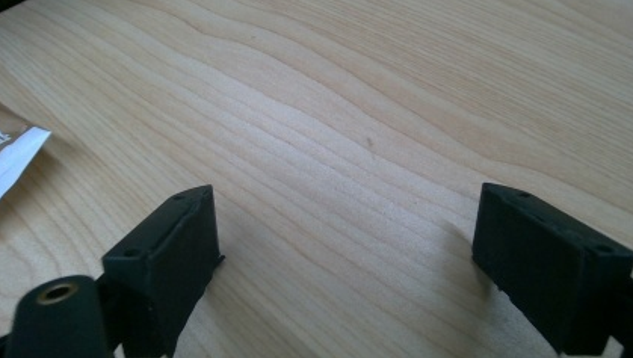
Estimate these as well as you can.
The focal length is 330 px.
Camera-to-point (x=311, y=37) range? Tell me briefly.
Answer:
Approximately 15 centimetres.
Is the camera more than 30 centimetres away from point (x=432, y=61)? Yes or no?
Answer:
no
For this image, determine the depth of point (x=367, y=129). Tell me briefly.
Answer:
That's 13 centimetres.
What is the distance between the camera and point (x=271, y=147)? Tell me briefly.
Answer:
Depth: 12 centimetres.
